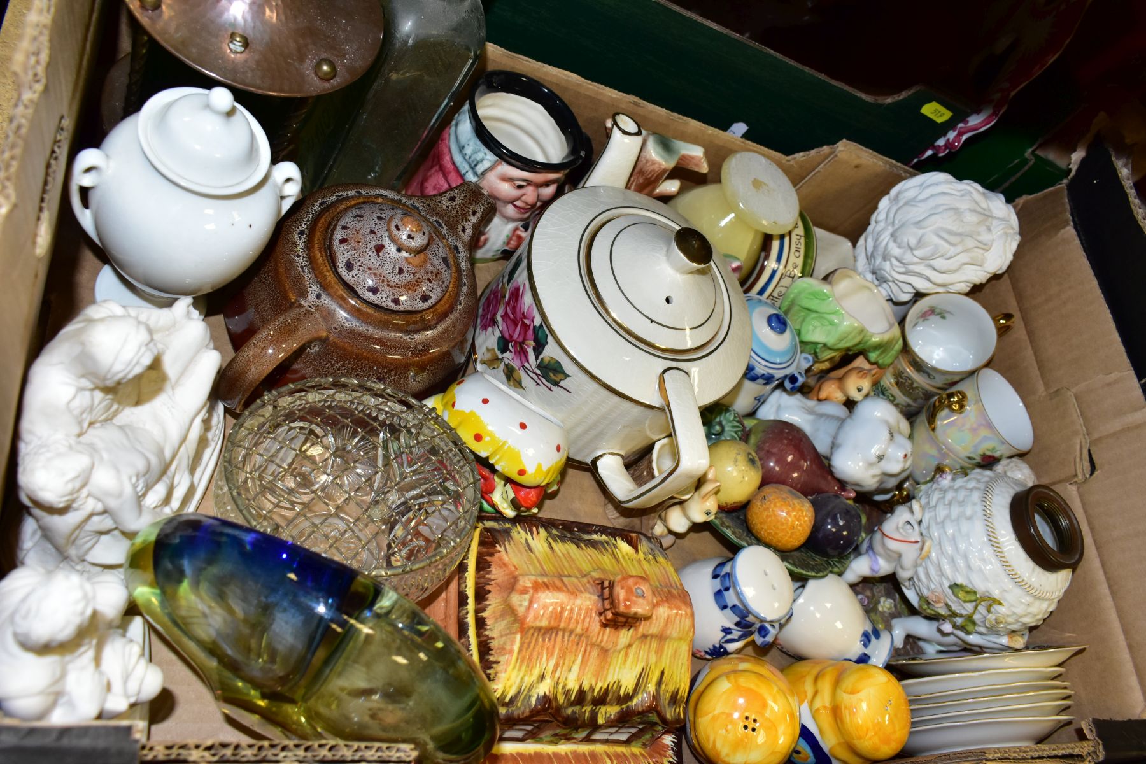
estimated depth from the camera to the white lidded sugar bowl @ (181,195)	62 cm.
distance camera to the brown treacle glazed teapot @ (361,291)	70 cm.
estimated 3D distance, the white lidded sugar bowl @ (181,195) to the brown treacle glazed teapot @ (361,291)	12 cm.
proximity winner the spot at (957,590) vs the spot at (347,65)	The spot at (347,65).
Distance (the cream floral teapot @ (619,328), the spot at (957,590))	33 cm.
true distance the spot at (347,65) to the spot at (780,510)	42 cm.
